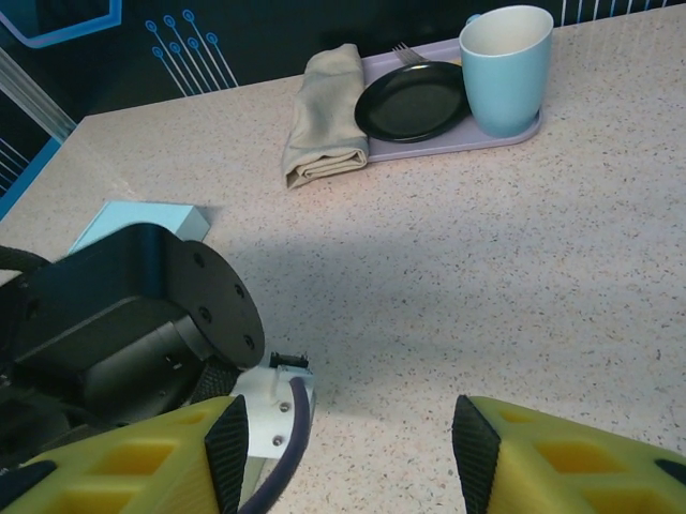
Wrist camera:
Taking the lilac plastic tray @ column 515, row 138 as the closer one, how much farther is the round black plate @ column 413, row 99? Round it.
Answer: 0.09 m
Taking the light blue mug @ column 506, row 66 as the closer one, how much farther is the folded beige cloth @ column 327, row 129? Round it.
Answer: 0.15 m
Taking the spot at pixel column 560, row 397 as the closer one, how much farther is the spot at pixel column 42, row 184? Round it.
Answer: 0.44 m
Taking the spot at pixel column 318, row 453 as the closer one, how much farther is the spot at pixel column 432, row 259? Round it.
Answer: 0.07 m
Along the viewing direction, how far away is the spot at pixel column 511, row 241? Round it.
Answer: 0.38 m
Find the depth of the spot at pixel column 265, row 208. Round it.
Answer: 0.51 m
